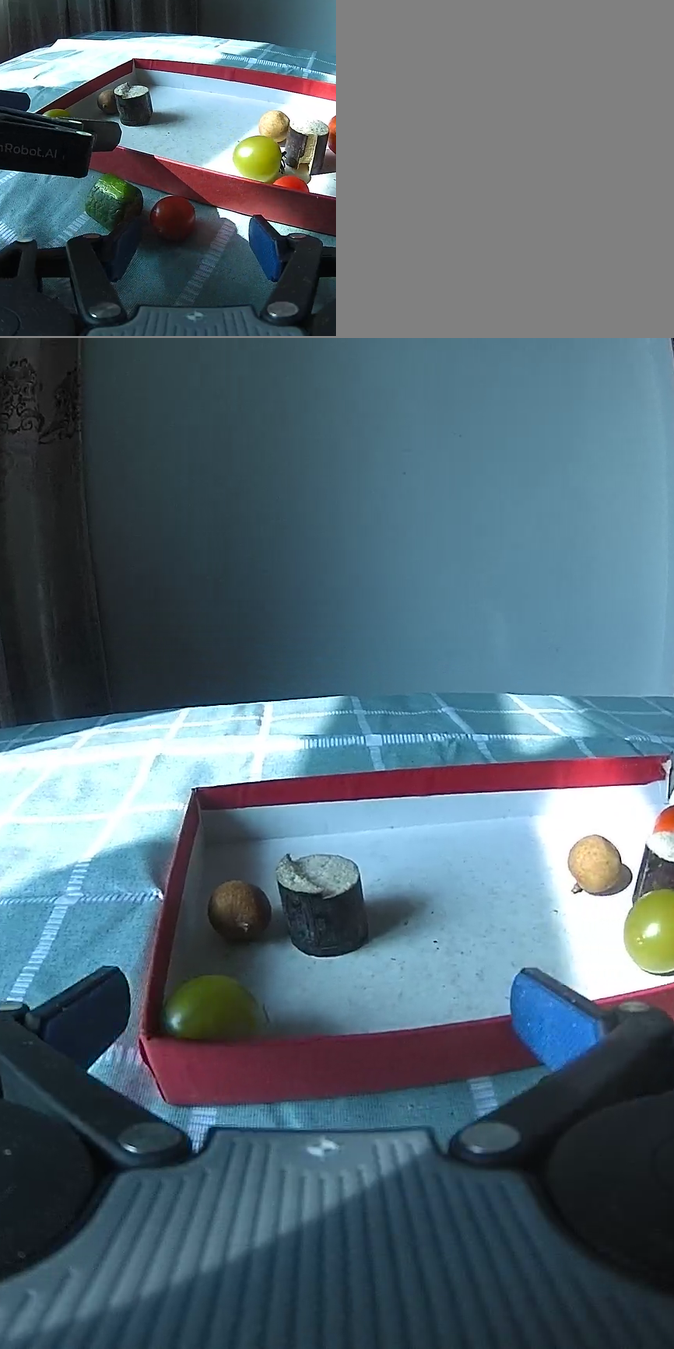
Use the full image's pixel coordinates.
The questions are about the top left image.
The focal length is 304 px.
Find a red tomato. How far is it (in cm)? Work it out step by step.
Pixel: (173, 217)
Edge pixels: (172, 195), (172, 242)
Size in the image = 242 - 195 = 47 px
Real size ≈ 2.8 cm
Depth = focal length * real size / size in the image = 304 * 2.8 / 47 = 18.1 cm
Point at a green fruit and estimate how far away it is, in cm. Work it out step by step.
Pixel: (257, 159)
Edge pixels: (233, 151), (282, 163)
Size in the image = sqrt((282 - 233)^2 + (163 - 151)^2) = 50 px
Real size ≈ 3.5 cm
Depth = focal length * real size / size in the image = 304 * 3.5 / 50 = 21.3 cm
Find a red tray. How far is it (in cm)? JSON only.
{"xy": [279, 199], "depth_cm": 17.1}
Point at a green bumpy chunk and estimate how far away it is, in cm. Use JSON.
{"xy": [113, 201], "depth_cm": 17.2}
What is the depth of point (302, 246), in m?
0.088
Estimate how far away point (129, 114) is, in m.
0.286
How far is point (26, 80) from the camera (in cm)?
42.6
